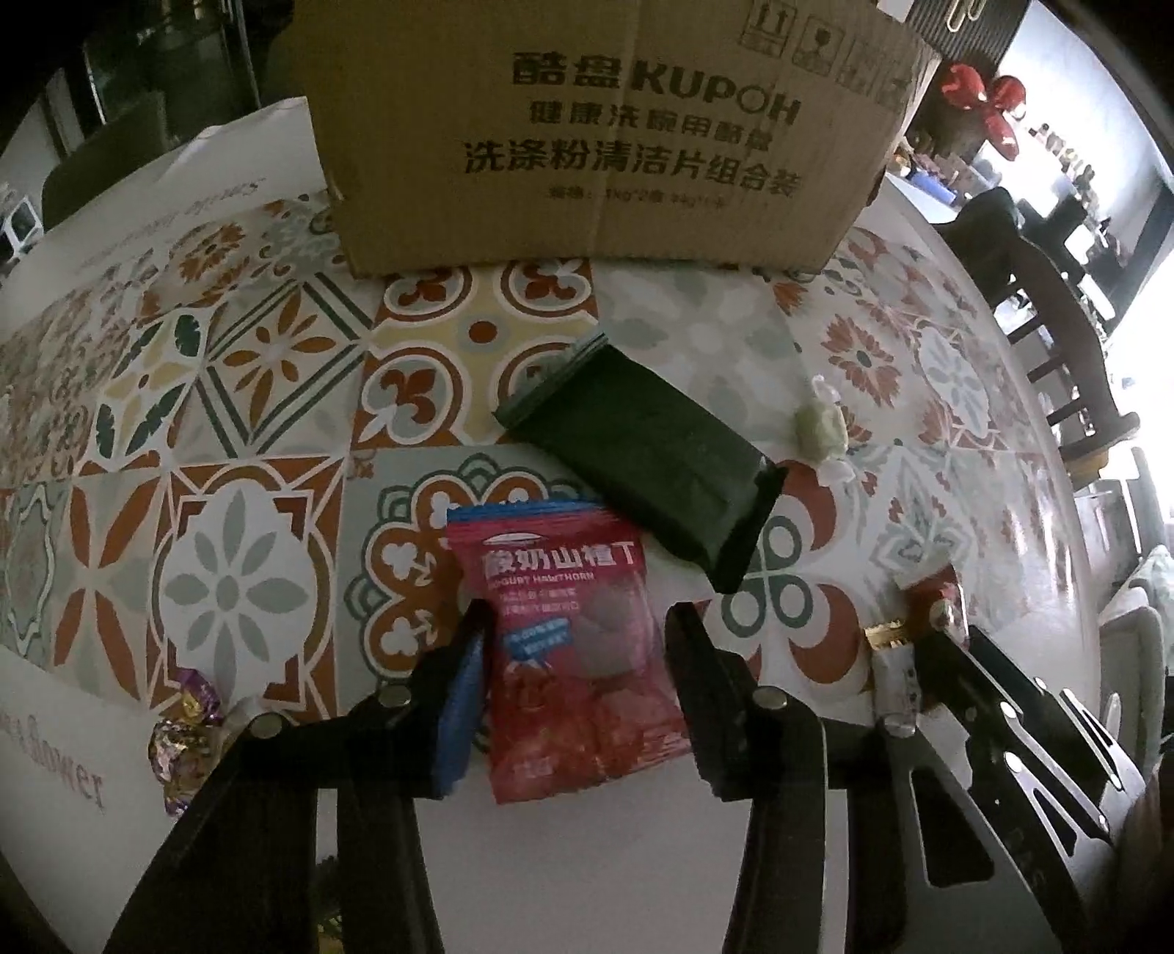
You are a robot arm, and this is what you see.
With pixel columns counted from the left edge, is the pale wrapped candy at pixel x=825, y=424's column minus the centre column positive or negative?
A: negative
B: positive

B

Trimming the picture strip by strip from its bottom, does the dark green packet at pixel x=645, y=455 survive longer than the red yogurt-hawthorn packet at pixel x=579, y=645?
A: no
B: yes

B

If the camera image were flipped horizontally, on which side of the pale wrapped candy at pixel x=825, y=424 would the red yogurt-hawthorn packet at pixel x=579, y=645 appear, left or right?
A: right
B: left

A

